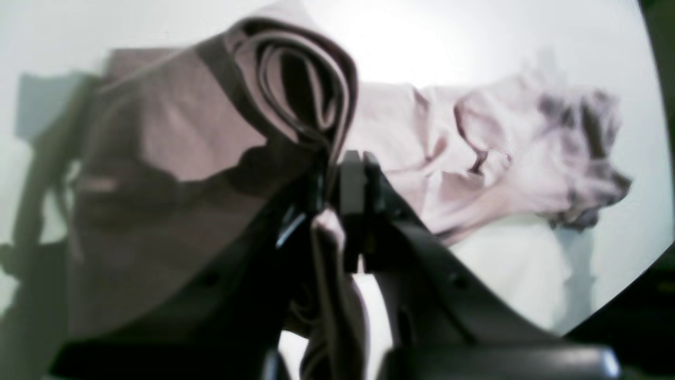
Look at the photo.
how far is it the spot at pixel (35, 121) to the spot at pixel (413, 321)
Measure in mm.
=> 187 millimetres.
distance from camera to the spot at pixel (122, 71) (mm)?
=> 150 millimetres.
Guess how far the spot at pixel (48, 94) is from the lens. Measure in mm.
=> 136 millimetres.
